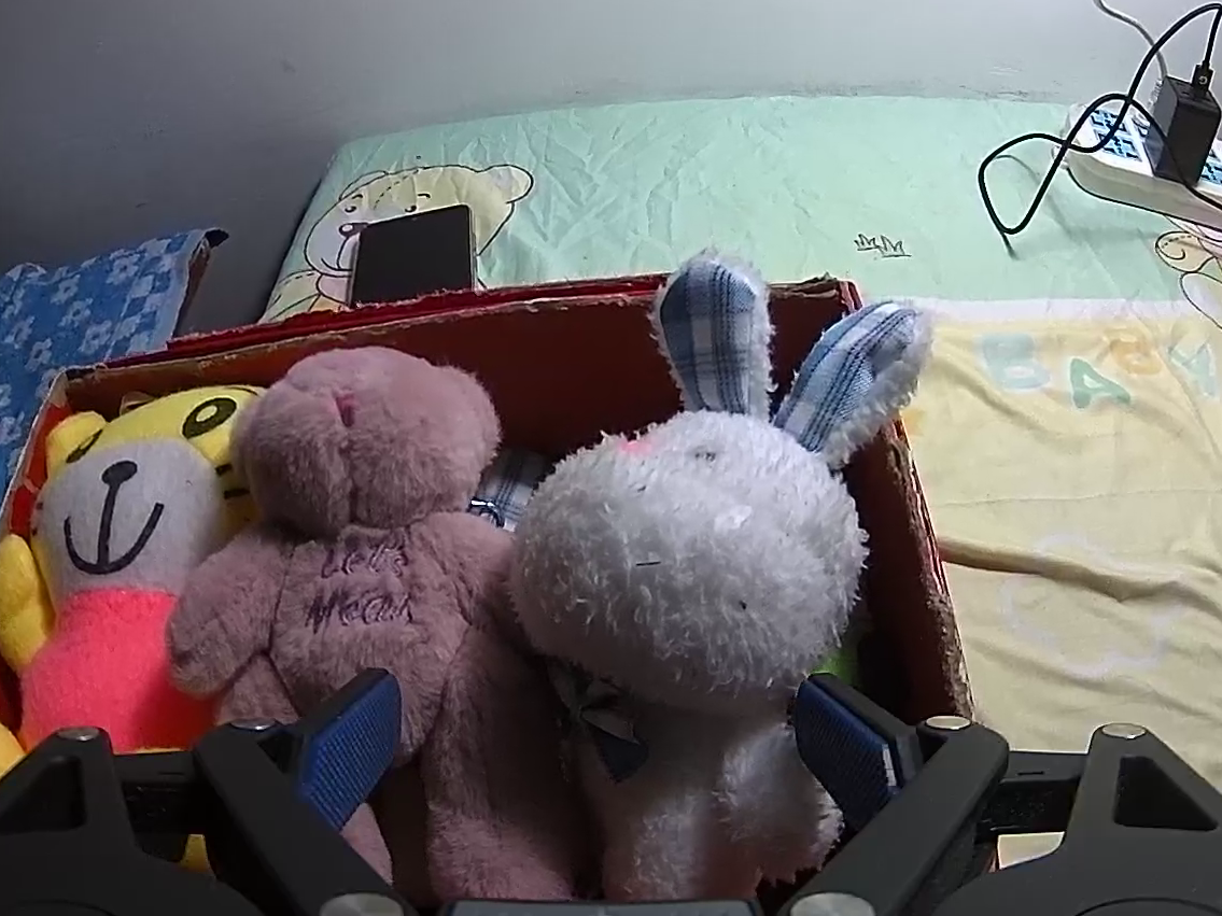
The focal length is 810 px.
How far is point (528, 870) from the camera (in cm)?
16.5
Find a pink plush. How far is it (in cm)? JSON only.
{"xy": [365, 561], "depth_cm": 18.4}
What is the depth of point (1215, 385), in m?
0.364
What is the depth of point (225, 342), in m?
0.256
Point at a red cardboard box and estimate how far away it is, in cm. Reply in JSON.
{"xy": [569, 362], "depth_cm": 26.5}
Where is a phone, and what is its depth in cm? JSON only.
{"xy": [413, 255], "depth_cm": 46.3}
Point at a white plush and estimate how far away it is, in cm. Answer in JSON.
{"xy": [688, 561], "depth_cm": 14.9}
